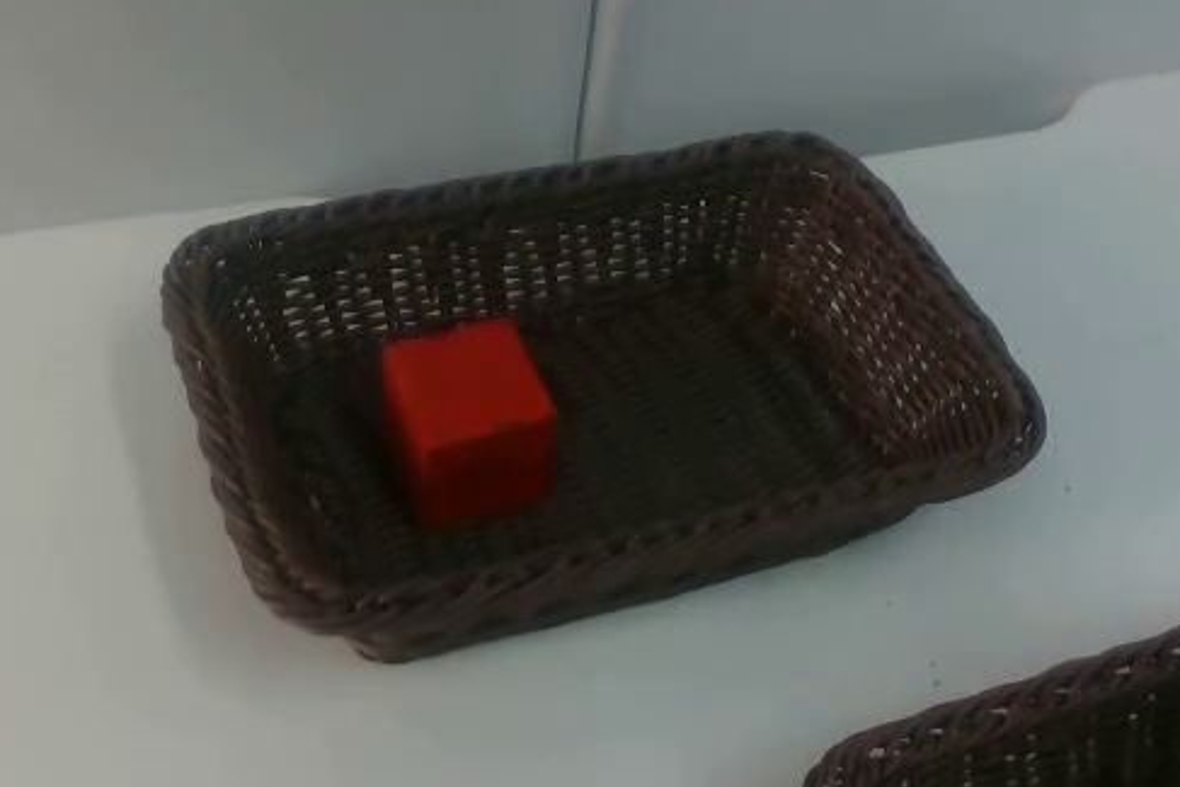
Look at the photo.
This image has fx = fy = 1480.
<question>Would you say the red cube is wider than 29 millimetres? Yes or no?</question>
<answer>Yes</answer>
